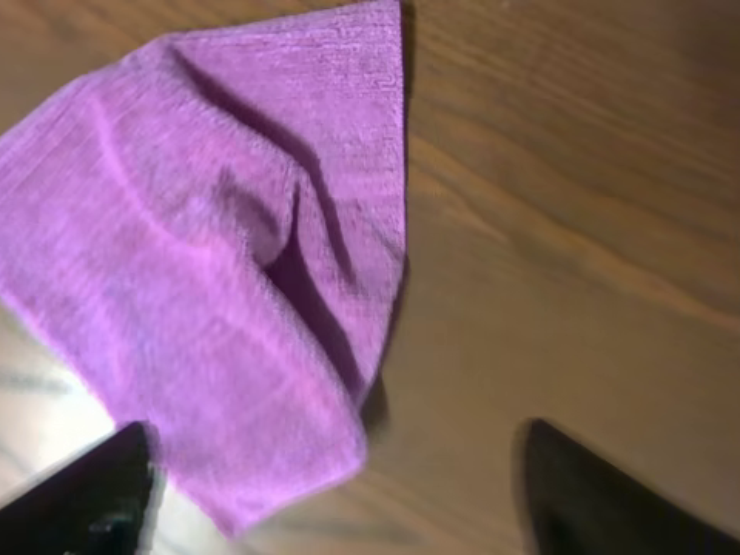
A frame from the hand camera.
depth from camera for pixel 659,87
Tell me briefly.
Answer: The camera is separated from pixel 659,87 by 28.1 cm.
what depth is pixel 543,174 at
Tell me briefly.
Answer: The camera is separated from pixel 543,174 by 28.4 cm.
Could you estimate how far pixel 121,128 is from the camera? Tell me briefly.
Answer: The depth at pixel 121,128 is 26.8 cm.
